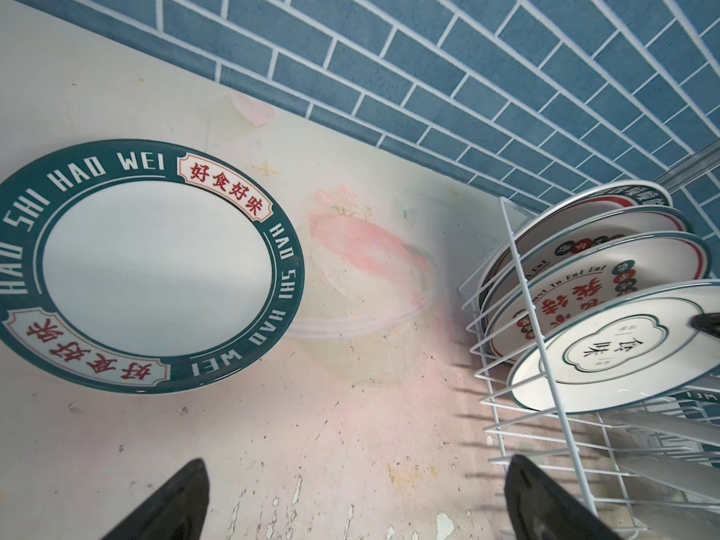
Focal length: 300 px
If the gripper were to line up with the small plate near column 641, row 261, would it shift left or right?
right
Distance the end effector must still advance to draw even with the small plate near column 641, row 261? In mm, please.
178 mm
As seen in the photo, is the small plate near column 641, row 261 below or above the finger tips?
above
